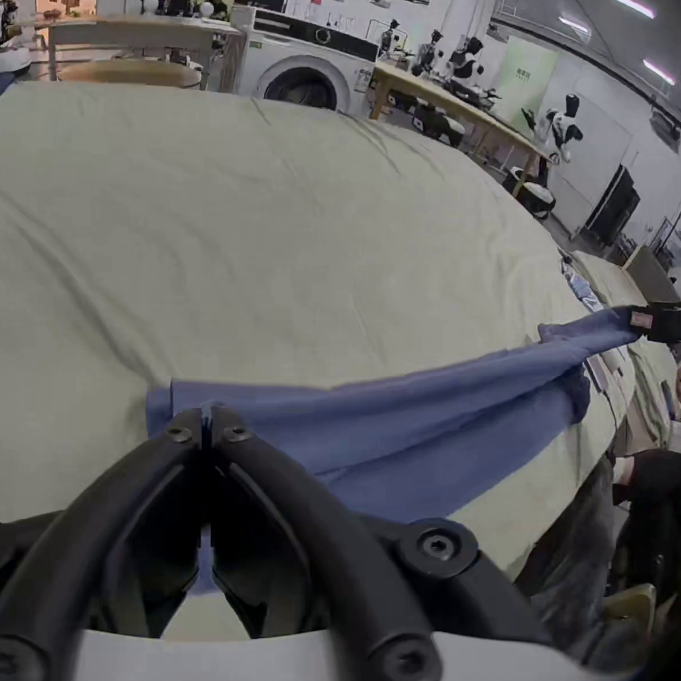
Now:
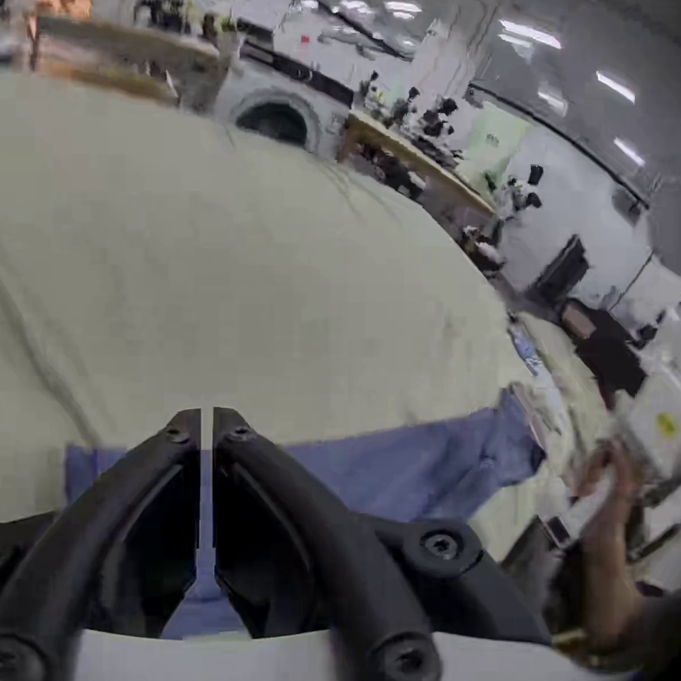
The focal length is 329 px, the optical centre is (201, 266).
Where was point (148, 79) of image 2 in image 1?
[168, 67]
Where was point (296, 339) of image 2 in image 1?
[351, 295]
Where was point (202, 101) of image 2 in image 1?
[226, 79]
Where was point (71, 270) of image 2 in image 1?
[133, 258]
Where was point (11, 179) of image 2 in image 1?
[61, 184]
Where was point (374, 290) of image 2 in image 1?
[422, 241]
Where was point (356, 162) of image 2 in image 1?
[392, 116]
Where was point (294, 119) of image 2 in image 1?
[320, 82]
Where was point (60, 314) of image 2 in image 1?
[129, 298]
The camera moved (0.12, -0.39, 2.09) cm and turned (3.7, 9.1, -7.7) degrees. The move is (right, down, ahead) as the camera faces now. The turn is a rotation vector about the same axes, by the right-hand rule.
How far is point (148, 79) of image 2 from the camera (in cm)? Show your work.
Same point in image 1: (168, 67)
Lens distortion: too large to triangulate
Depth ≈ 165.2 cm
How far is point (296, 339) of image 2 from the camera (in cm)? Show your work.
Same point in image 1: (351, 295)
Lens distortion: too large to triangulate
Depth ≈ 33.8 cm
